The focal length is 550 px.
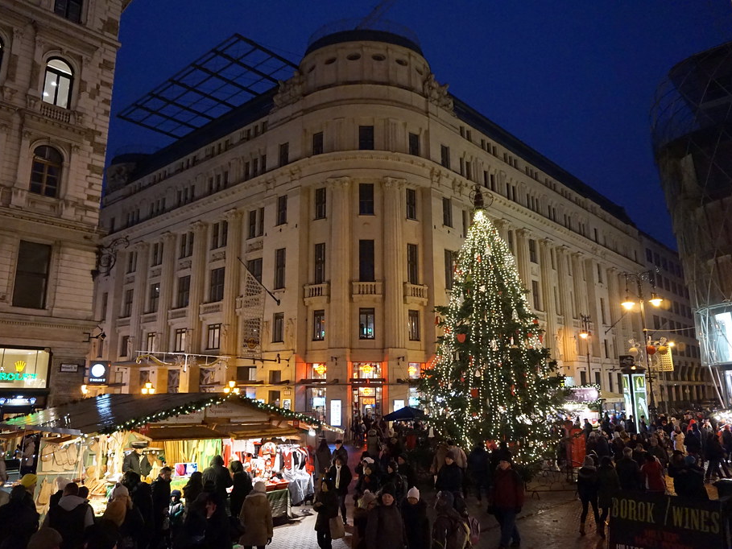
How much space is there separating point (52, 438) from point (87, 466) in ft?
3.75

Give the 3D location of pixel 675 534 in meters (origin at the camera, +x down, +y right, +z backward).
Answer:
(3.76, 4.46, -7.90)

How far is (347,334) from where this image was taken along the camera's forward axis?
112 ft

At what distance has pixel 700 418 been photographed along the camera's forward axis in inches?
1097

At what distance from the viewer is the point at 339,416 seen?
3297cm

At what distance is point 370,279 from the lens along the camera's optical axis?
115ft

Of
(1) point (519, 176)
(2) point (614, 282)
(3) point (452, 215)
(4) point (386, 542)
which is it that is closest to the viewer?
(4) point (386, 542)

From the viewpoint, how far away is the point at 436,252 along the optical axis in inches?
1455

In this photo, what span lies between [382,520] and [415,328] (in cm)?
2776

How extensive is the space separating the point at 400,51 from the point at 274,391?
82.4 ft

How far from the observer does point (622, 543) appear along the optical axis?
836cm

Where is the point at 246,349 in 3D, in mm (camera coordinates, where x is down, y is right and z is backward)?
(5221, -8329, -38038)

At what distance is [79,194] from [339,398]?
60.0 ft

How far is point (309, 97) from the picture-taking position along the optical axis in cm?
3838

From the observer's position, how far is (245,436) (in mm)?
13010

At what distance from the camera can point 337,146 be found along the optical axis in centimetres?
3691

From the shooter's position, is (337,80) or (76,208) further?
(337,80)

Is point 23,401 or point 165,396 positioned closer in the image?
point 165,396

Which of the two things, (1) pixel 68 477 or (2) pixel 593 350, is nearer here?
(1) pixel 68 477

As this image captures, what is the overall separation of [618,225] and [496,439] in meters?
60.2

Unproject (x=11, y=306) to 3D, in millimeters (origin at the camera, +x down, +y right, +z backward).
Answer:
(1182, -13207, -20432)

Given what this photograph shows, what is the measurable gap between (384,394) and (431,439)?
46.1 ft

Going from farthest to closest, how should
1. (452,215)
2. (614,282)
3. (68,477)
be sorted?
1. (614,282)
2. (452,215)
3. (68,477)
